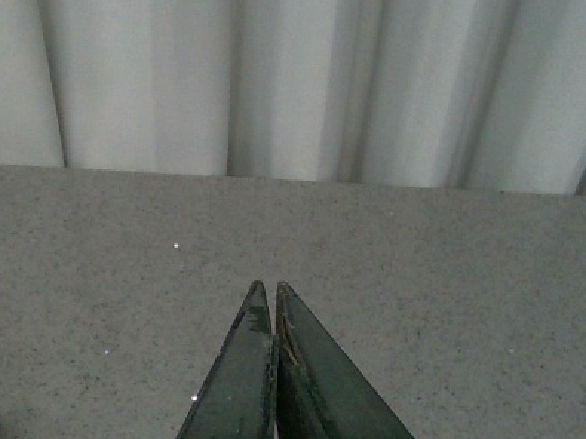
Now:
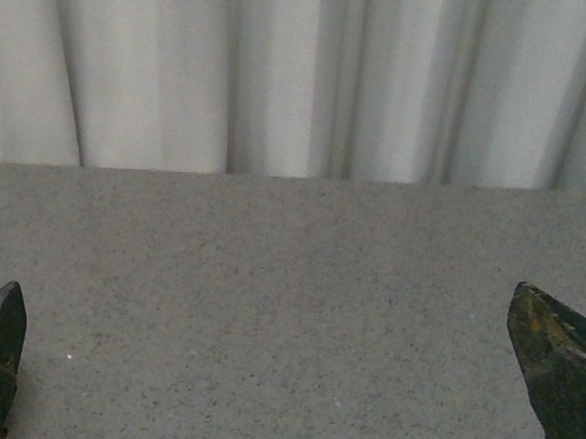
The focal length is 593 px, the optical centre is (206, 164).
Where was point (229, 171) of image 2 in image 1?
[230, 173]
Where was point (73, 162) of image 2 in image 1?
[56, 163]
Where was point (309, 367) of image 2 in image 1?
hidden
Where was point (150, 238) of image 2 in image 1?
[144, 254]
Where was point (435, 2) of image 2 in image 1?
out of view
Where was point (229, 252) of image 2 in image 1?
[233, 272]
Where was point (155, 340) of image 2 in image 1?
[151, 383]
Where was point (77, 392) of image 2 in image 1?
out of view
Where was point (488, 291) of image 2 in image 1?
[528, 319]
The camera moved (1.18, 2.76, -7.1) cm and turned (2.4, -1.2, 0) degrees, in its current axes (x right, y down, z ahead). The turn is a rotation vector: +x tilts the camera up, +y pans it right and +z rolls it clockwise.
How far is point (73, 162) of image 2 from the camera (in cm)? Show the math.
In image 1: (56, 163)
Lens distortion: small
Corrected for the turn = (56, 163) rotated by (-2.4, 1.2, 0) degrees = (69, 188)
Parallax in y = 188 - 162 = 26 px
Pixels from centre = 188 - 164 = 24 px
Depth = (focal length · move down - pixels from centre · move ahead) / parallax = (593 · 2.76 - 24 · (-7.1)) / 26 = (1636.68 - (-170.4)) / 26 = 1807.08 / 26 = 69.5 cm
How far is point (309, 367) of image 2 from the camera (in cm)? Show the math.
In image 1: hidden, so can't triangulate
Depth ≈ 44.8 cm
